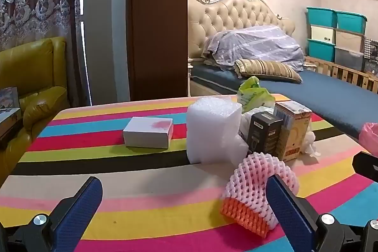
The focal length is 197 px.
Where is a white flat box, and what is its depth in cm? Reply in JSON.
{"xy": [149, 131], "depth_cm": 36.6}
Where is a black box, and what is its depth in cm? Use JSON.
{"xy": [264, 132], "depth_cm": 28.7}
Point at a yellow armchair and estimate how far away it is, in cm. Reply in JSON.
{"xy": [21, 91], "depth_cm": 111.5}
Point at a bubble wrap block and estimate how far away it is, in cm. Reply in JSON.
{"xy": [211, 126], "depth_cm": 27.4}
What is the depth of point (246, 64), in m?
1.504
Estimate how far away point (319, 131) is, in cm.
42.8
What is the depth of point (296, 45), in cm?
197.8
